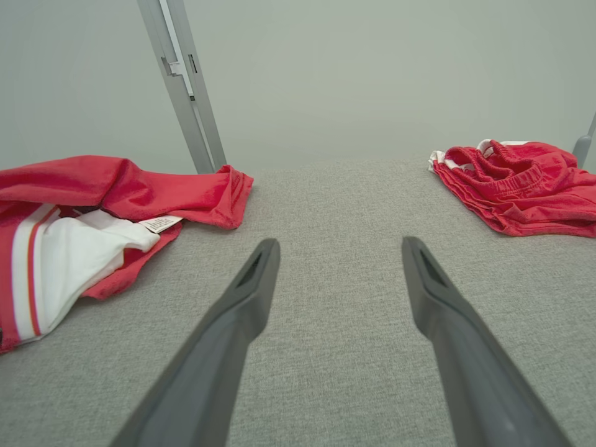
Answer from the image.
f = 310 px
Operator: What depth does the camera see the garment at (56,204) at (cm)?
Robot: 30
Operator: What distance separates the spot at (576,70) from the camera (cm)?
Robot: 64
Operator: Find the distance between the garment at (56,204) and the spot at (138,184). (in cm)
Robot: 7
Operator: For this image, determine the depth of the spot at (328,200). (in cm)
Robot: 34
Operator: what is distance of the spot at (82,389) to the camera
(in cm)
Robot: 20
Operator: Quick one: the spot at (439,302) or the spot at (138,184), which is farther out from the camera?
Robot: spot at (138,184)
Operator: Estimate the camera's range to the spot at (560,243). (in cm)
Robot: 25
